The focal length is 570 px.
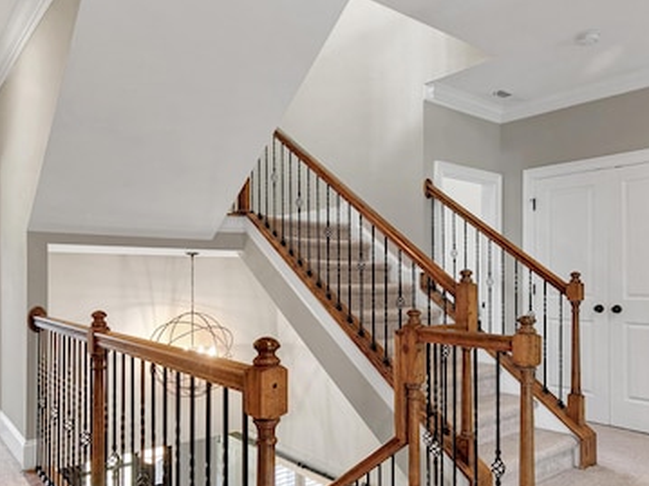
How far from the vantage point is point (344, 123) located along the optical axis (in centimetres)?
527

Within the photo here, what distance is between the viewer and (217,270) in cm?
568

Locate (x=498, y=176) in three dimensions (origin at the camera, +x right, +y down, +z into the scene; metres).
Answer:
(1.51, -0.57, 5.09)

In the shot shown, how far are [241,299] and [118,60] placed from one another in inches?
130

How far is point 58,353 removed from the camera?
304 centimetres

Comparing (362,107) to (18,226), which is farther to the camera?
(362,107)

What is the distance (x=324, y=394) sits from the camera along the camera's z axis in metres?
5.04

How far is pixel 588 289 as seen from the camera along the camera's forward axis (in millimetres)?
4529

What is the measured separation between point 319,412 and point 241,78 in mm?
3145

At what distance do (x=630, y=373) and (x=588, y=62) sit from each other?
2.25 meters

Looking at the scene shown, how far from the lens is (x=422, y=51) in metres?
4.60

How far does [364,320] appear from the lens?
3.85 m

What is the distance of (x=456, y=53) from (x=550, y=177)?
133cm

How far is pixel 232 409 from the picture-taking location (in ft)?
18.3

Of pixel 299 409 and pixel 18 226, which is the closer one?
pixel 18 226

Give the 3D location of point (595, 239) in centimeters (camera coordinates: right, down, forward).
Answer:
(210, -2, 450)

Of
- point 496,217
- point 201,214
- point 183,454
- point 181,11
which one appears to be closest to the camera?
point 181,11

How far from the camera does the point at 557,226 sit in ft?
15.5

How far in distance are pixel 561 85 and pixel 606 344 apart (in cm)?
200

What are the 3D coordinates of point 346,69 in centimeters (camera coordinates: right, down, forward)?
(19, -157, 533)

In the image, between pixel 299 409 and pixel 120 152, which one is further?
pixel 299 409

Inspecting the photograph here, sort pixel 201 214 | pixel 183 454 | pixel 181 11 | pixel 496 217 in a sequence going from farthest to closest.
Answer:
1. pixel 183 454
2. pixel 496 217
3. pixel 201 214
4. pixel 181 11

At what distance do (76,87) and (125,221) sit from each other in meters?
1.15
